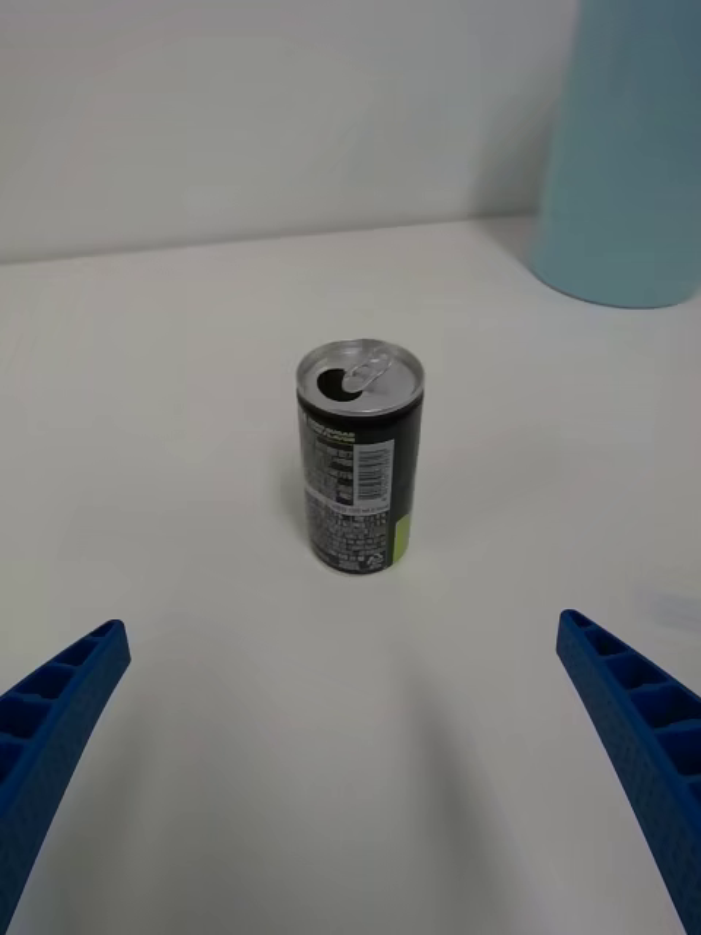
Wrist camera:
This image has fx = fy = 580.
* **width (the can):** 0.048 m
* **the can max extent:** 0.111 m
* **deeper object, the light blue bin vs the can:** the light blue bin
